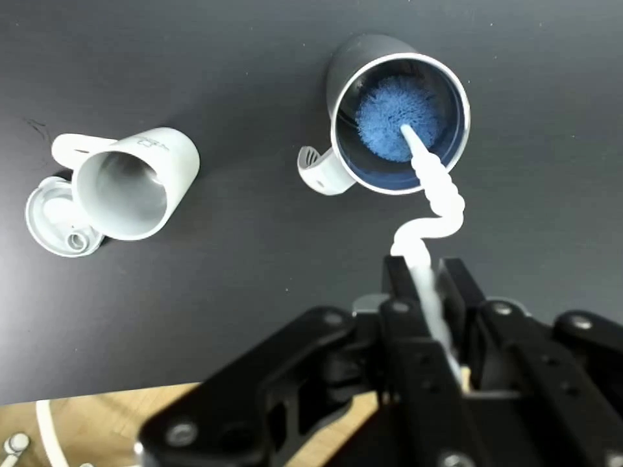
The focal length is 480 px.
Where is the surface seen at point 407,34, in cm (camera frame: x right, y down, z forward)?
(9.7, -20.0, 47.5)

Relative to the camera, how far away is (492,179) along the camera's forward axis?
53.1cm

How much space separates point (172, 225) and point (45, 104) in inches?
7.06

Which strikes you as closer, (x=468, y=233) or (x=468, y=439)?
(x=468, y=439)

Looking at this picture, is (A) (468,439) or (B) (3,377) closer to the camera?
(A) (468,439)

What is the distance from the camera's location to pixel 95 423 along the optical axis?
168.2 cm

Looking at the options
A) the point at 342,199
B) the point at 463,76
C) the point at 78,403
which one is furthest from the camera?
the point at 78,403

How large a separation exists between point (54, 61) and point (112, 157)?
131 millimetres

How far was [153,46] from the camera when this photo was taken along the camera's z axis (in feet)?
1.61

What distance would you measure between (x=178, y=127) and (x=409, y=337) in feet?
1.53

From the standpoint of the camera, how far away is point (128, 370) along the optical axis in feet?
2.17

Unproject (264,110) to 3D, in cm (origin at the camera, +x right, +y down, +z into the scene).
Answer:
(-5.0, -13.1, 51.2)

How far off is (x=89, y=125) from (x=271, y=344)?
49.5cm

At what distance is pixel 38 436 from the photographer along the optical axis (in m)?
1.75

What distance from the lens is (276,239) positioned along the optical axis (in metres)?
0.57

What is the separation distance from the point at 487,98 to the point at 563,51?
8.6cm

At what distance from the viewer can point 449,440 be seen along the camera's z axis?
72 mm

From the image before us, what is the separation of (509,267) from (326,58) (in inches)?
13.08

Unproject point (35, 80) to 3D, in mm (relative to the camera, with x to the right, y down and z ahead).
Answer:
(-283, -158, 510)

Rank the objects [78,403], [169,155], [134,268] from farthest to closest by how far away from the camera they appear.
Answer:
[78,403] → [134,268] → [169,155]

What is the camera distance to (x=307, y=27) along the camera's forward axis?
18.76 inches

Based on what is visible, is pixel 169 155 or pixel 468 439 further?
pixel 169 155

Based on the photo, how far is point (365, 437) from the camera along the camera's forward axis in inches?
3.34
